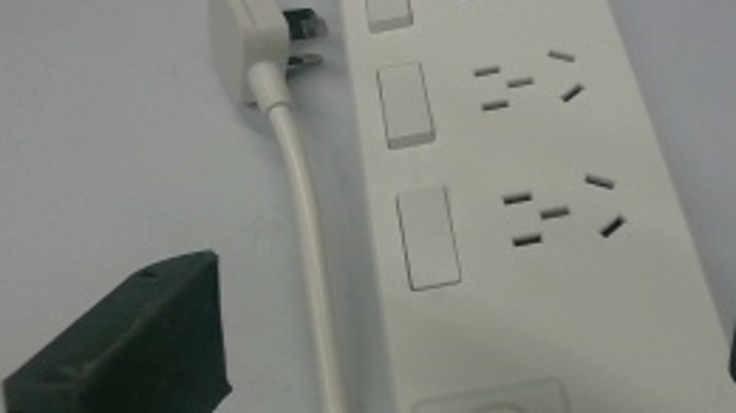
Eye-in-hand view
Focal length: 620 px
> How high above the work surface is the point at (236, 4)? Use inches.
1.4 inches.
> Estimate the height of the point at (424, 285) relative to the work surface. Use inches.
1.0 inches.
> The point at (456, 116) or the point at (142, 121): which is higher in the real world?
The point at (456, 116).
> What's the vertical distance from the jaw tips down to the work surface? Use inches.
2.9 inches.
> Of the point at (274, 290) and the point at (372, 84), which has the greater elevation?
The point at (372, 84).
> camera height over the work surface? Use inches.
7.1 inches.
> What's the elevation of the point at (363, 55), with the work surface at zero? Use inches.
0.9 inches.
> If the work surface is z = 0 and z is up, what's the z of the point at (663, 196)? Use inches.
1.0 inches.
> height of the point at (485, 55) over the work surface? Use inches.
1.0 inches.
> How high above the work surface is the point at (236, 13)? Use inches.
1.4 inches.
